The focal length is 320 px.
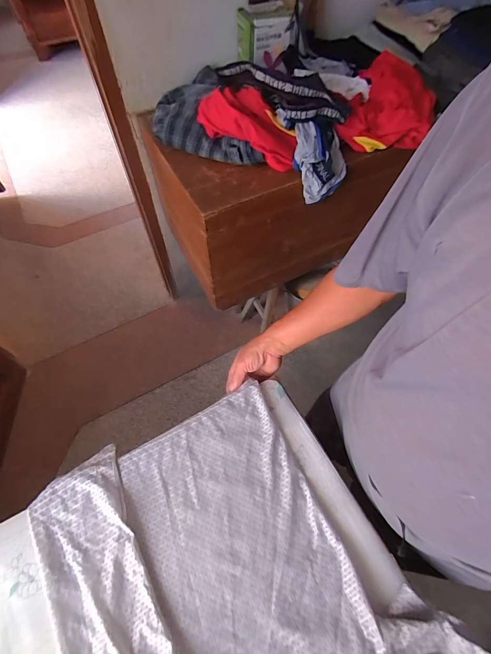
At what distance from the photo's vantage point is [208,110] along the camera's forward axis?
0.764 metres

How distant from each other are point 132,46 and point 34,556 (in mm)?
1199

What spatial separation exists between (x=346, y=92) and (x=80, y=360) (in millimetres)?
1539

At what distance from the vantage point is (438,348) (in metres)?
0.264

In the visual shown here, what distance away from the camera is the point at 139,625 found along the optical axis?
437mm

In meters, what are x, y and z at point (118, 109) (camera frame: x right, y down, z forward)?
(-0.359, -0.618, 0.896)

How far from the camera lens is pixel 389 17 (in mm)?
1014

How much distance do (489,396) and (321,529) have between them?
0.372 meters

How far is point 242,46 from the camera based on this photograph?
0.899 meters

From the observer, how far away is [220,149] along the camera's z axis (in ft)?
2.664

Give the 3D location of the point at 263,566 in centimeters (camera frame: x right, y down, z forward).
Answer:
(2.7, 35.9, 47.2)

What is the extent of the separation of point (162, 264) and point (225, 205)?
910 mm

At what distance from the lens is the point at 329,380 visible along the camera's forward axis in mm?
1548

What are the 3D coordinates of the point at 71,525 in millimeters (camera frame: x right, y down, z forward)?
(-275, 314, 498)

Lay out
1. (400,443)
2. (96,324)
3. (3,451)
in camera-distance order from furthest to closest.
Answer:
(96,324) → (3,451) → (400,443)

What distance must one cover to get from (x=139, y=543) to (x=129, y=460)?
0.125 meters

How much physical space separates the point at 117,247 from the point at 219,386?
1.149 metres

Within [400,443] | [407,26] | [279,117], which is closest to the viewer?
[400,443]

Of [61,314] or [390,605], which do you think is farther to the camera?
[61,314]

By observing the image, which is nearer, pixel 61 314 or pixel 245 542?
pixel 245 542

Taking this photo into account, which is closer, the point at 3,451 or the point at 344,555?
the point at 344,555

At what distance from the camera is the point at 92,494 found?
51.4 cm

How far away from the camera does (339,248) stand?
1.166 meters
